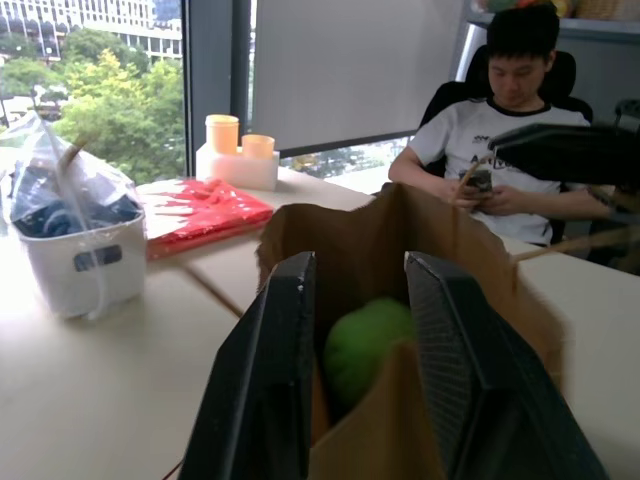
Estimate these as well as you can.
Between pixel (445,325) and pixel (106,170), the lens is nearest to pixel (445,325).
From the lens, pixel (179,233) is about 50.9 centimetres away.
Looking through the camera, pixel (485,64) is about 98.3 centimetres away.
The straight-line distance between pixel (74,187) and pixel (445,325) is 40.9 centimetres.
